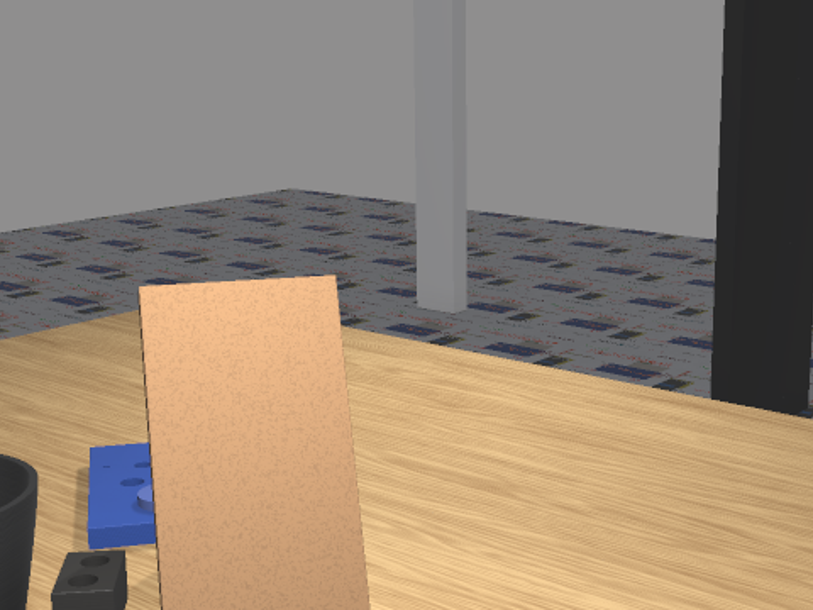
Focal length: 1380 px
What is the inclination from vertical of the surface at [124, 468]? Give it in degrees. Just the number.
90

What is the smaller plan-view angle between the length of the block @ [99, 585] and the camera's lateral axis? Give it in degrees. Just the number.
85

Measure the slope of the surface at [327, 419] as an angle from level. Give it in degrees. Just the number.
64

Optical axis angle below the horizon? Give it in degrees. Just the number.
13

